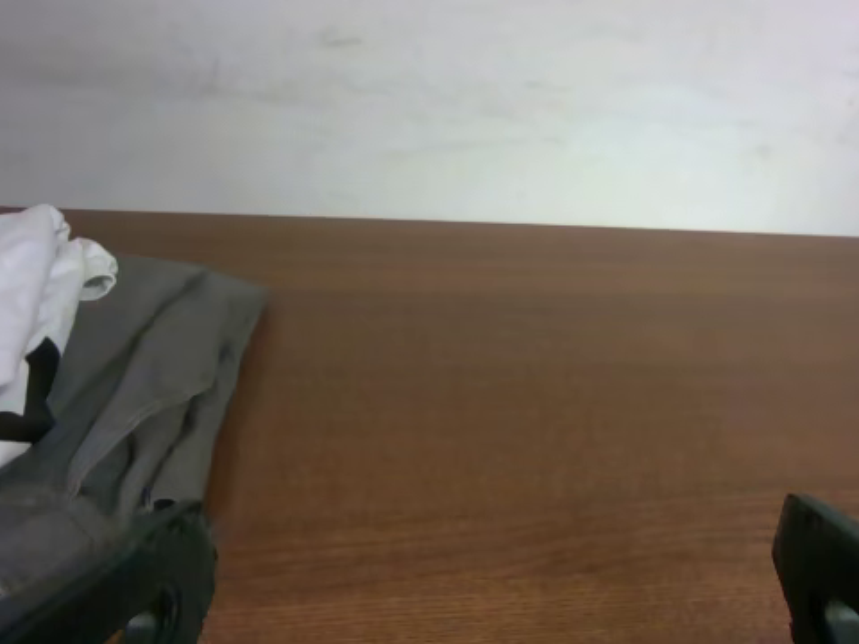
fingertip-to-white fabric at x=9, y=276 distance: 32.6 cm
